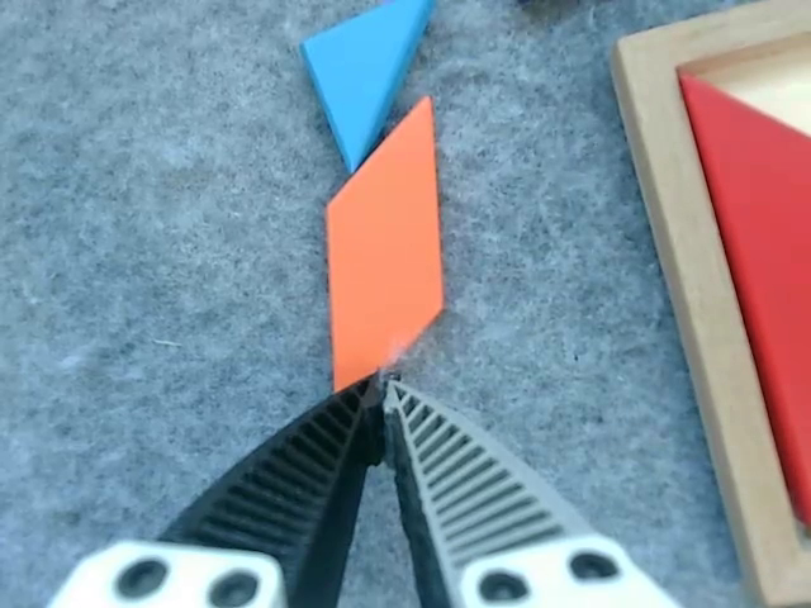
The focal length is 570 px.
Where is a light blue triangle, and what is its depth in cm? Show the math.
Location: (368, 63)
Edges: (300, 46), (398, 89)
Span in pixels = sqrt((398 - 300)^2 + (89 - 46)^2) = 107 px
True span: about 2.5 cm
Distance from the camera = focal length * true span / span in pixels = 570 * 2.5 / 107 = 13.3 cm
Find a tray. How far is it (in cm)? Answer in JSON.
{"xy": [665, 253], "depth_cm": 12.0}
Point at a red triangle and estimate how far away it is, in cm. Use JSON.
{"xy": [760, 190], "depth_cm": 11.6}
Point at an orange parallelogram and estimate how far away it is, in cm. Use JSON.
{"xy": [384, 260], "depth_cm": 12.4}
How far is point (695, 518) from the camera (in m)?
0.122
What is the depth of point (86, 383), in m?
0.139
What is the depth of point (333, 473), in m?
0.092
